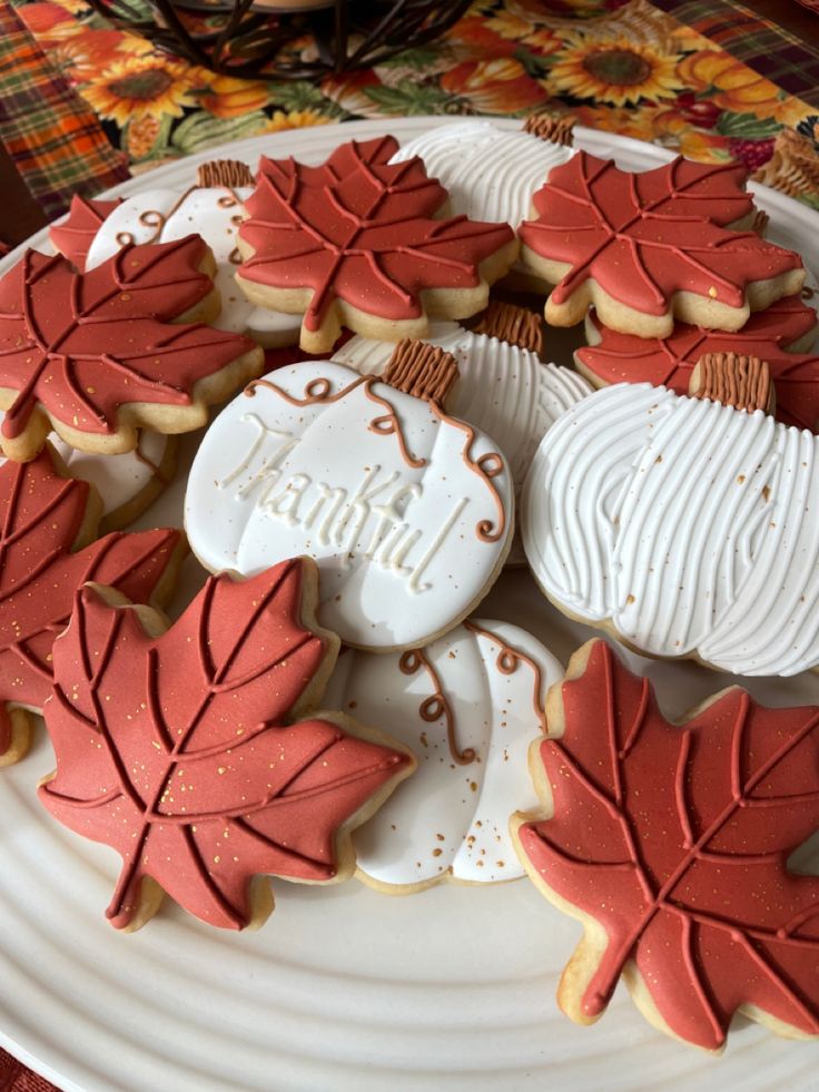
How far is the brown piped stem seen at (733, 381) from where the picture was taken?
a: 133.0 centimeters b: 66.7 centimeters c: 265.2 centimeters d: 33.4 centimeters
d
Looking at this photo, would you say the white pumpkin cookie seen at (358, 494) is nearer to the camera than the point at (500, 143)?
a: No b: Yes
b
How far apart, point to point, are the brown piped stem seen at (733, 381) and the thankful lettering seen at (343, 507)?
a: 22.3 centimeters b: 88.5 centimeters c: 44.4 centimeters d: 11.2 centimeters
d
If I'm looking through this camera, how far away is the thankful lettering?
a: 15.4 centimeters b: 32.1 centimeters
b
I want to know how far the point at (673, 254) is from the camera.
a: 35.9 centimeters b: 16.7 centimeters
a
If you stretched a string from the maple leaf cookie seen at (209, 747) straight to the white pumpkin cookie seen at (358, 494), how long would it be?
a: 15.1 centimeters b: 7.7 centimeters
b
